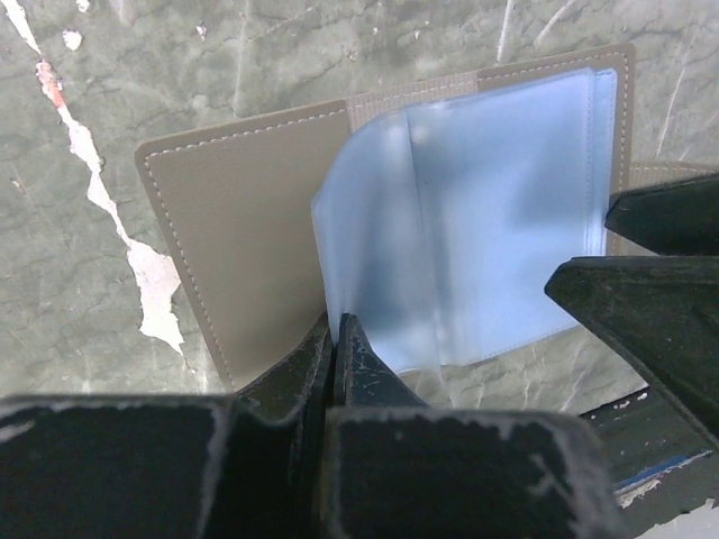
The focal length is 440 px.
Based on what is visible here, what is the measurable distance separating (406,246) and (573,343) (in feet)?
0.33

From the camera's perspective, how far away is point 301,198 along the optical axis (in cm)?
13.7

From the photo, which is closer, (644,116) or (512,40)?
(512,40)

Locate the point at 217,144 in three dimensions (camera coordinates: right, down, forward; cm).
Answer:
(-4.0, -3.6, 12.5)

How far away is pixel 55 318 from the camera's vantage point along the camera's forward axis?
0.13m

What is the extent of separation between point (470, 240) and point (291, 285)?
0.06 metres

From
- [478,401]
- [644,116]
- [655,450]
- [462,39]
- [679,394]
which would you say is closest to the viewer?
[679,394]

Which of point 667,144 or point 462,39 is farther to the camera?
point 667,144

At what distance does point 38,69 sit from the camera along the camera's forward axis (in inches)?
4.22

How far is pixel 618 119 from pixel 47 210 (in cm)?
18.6

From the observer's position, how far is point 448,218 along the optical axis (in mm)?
145

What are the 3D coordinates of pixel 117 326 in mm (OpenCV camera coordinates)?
(-75, 17, 136)

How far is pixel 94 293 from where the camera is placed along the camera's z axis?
0.429 ft

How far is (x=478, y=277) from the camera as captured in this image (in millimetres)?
157

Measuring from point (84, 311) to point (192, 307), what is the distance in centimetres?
3.1

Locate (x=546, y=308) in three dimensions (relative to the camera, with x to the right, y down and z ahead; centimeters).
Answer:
(7.4, 1.4, 17.3)

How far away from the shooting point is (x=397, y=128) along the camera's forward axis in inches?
5.23

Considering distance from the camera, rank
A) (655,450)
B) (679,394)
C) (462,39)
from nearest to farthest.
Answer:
(679,394) → (462,39) → (655,450)

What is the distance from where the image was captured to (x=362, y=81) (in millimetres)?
129

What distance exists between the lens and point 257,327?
0.490ft

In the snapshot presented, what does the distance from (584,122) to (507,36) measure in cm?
4.0

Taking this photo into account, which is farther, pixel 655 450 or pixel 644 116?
pixel 655 450

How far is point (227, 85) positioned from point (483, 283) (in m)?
0.11
